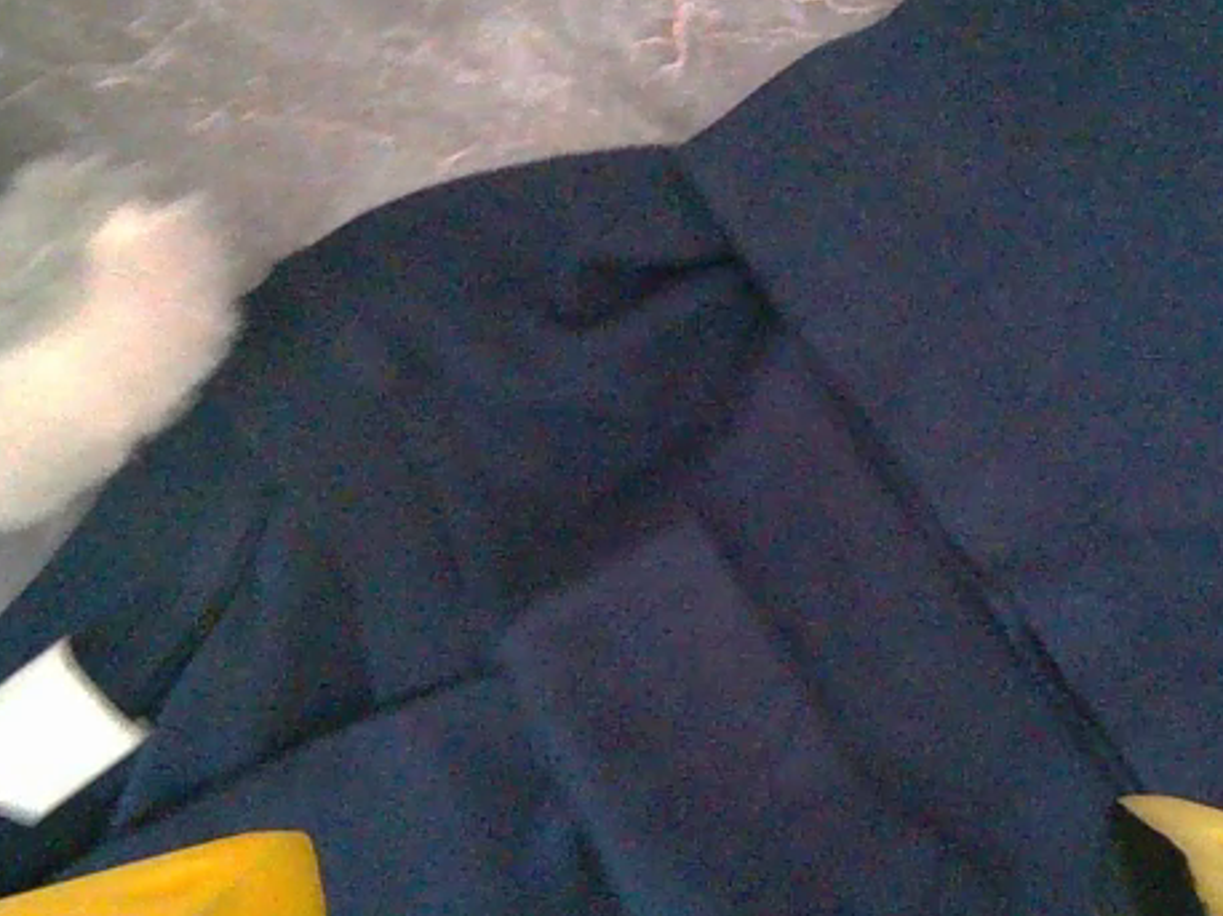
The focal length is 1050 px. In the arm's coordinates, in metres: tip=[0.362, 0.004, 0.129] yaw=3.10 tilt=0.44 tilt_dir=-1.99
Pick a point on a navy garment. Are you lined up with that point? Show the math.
Navy garment: pixel (700, 556)
Spot straight below the gripper: (610, 618)
Error right in the image ≈ 0.019 m
Error up in the image ≈ 0.012 m
Image right, in the arm's axes = (cos(yaw), sin(yaw)) = (cos(3.10), sin(3.10)) = (-0.999, 0.042)
Image up, in the arm's axes = (-sin(yaw), cos(yaw)) = (-0.042, -0.999)
Move = error right * image right + error up * image up = 0.019 * (-0.999, 0.042) + 0.012 * (-0.042, -0.999) = (-0.019, -0.011) m
New position = tip + move = (0.362, 0.004) + (-0.019, -0.011) = (0.343, -0.007) m
Length of the move = sqrt((-0.019)^2 + (-0.011)^2) = 0.022 m
Lined up (within 0.02 m)? 0.022 >= 0.02, so no
